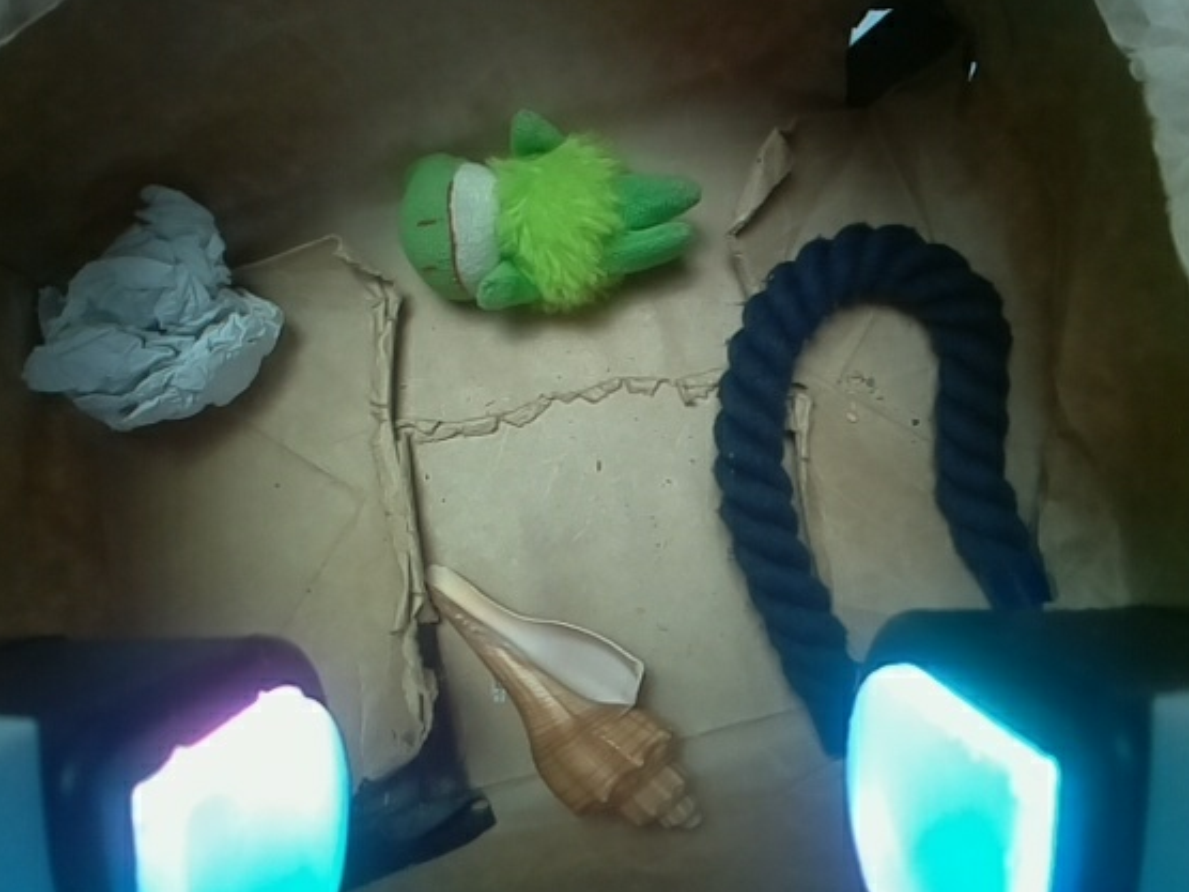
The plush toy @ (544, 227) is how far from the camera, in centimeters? 17.9 cm
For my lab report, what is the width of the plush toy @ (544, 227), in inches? 2.6 in
